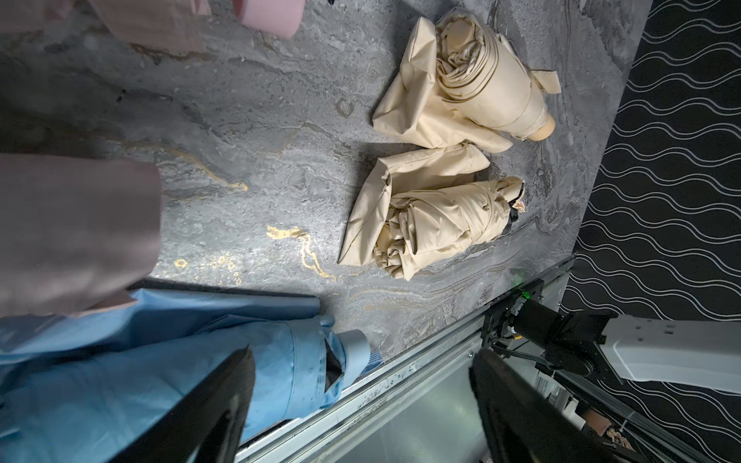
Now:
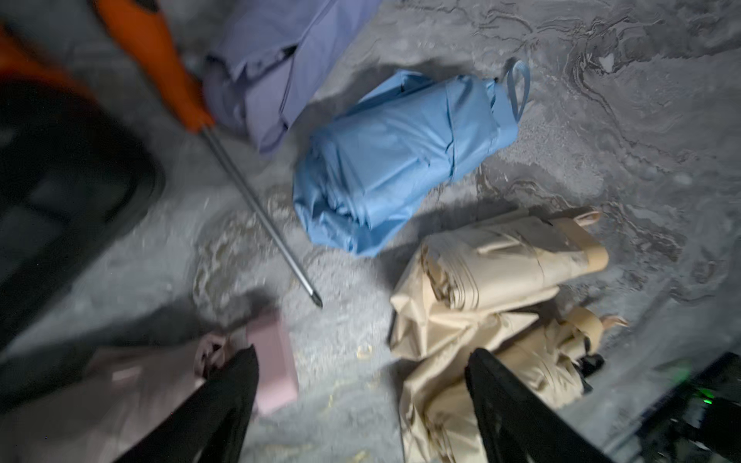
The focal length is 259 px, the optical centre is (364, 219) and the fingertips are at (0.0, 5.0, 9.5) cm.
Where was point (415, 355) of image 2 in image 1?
[400, 130]
